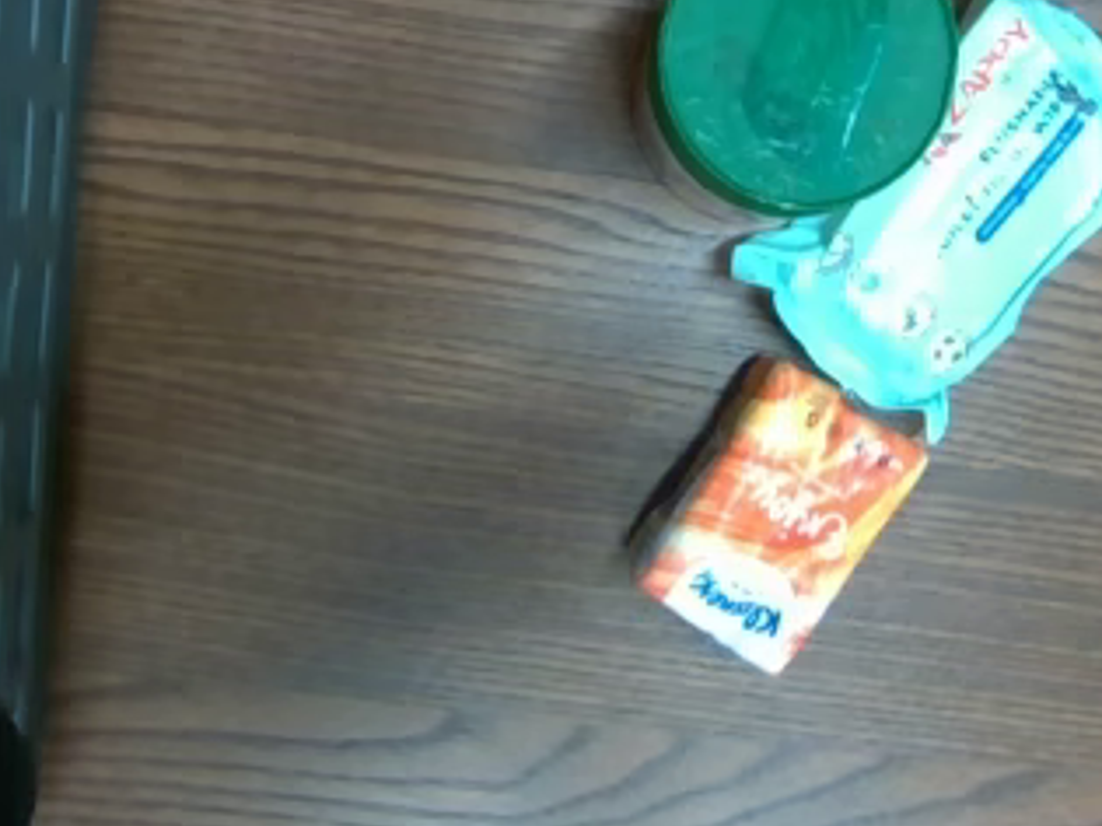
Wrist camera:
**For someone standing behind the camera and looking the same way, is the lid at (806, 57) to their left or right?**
Right.

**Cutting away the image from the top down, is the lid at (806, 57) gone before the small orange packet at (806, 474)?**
Yes.

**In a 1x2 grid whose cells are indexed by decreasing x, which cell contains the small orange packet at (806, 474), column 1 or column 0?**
Column 0.

